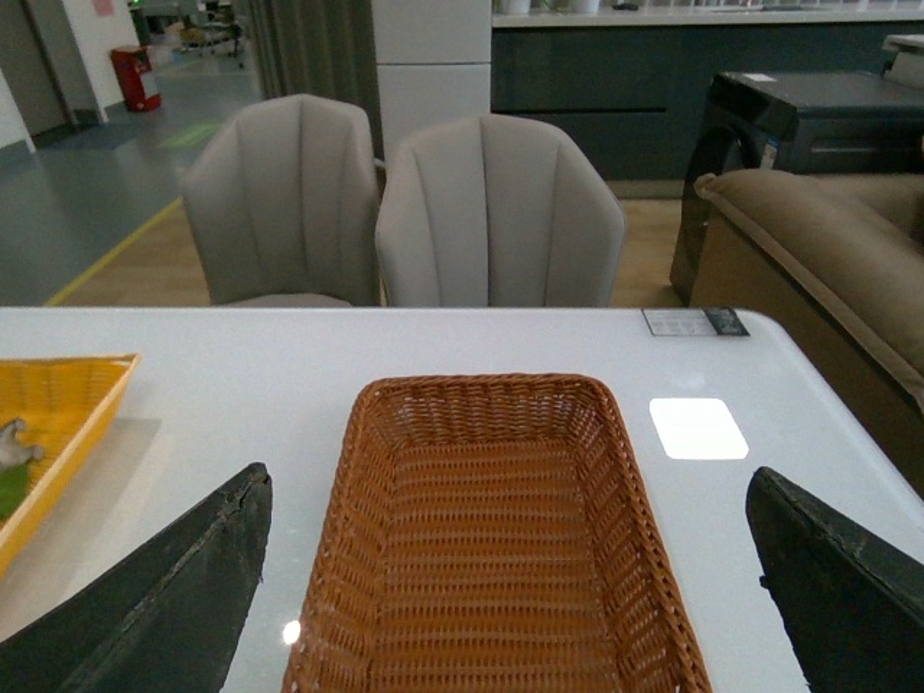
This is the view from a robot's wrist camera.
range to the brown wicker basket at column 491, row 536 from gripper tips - 0.403 m.
